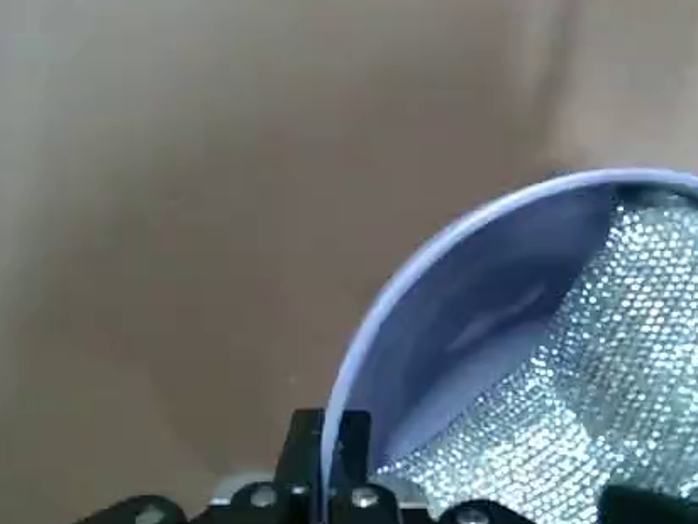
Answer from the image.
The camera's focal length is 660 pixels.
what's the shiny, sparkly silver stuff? it looks like a piece of glittery silver material with a dotted texture.
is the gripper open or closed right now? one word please closed
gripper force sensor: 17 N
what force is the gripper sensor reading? 17 N
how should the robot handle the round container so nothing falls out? keep a firm grip on its rim and move it slowly while keeping it level.
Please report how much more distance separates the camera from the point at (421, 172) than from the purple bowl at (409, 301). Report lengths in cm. 3.5 cm
